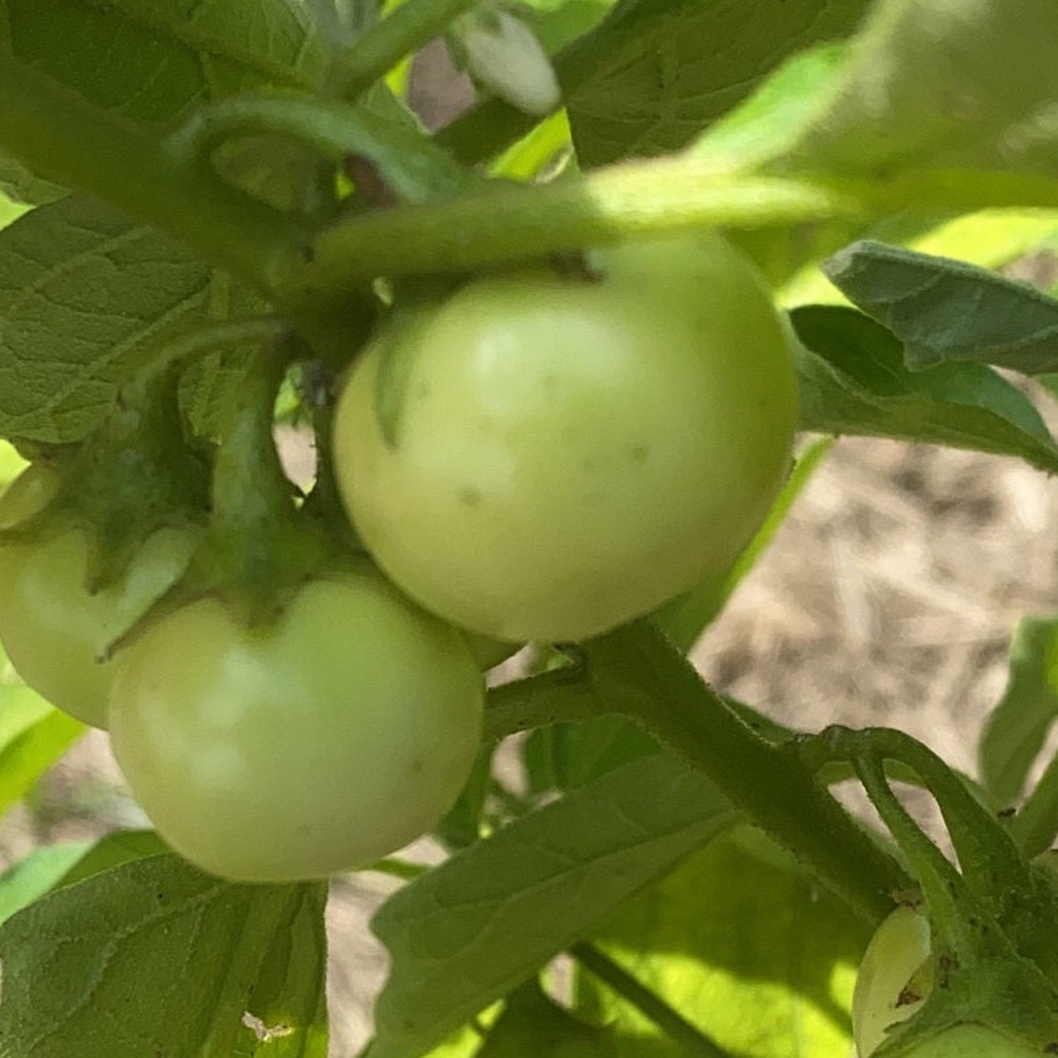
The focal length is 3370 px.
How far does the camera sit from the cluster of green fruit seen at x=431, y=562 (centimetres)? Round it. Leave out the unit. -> 19
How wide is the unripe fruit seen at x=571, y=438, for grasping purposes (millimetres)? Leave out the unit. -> 25
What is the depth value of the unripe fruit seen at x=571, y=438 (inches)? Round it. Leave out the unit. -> 7
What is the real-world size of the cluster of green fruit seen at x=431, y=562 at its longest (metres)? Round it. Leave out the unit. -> 0.04
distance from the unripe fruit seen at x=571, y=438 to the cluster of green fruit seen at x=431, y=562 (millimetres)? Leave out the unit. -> 13
